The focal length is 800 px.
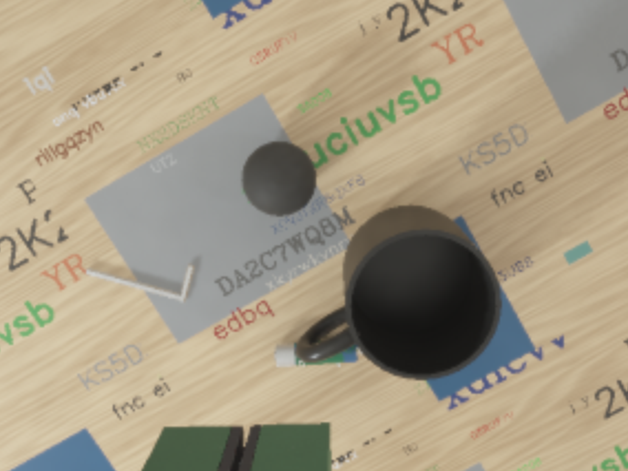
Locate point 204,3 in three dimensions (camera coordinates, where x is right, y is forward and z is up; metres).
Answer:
(-0.062, 0.460, 0.133)

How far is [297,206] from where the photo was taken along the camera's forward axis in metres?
0.45

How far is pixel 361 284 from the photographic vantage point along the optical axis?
487mm

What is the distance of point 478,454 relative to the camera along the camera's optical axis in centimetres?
51.2

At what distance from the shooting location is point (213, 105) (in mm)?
472

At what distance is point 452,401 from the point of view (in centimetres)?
50.5

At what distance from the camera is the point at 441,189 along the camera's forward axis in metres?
0.48

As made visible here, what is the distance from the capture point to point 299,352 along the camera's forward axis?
0.44 m

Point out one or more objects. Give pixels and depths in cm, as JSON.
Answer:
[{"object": "battery", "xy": [286, 357], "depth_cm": 48.6}, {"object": "ball", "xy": [279, 178], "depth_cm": 43.6}, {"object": "hex key", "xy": [144, 286], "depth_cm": 49.0}, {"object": "mug", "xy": [412, 297], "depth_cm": 48.8}]

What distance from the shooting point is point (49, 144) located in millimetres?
478
